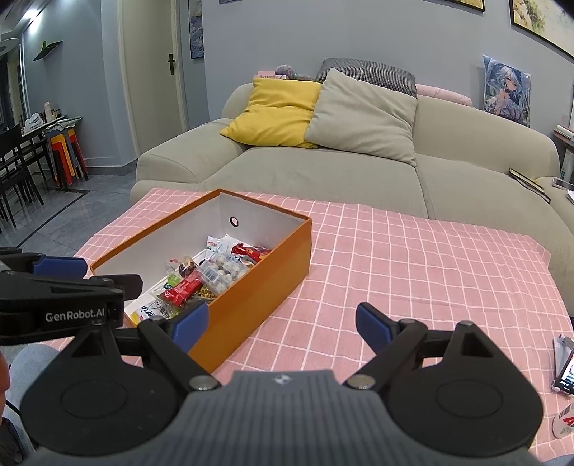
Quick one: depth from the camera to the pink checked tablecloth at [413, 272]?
around 18.6 inches
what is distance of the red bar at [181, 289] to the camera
around 14.7 inches
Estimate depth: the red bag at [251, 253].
around 17.8 inches
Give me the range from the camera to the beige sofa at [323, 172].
around 33.1 inches
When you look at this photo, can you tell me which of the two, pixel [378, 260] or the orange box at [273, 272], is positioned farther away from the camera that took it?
pixel [378, 260]
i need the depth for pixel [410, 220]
around 24.8 inches
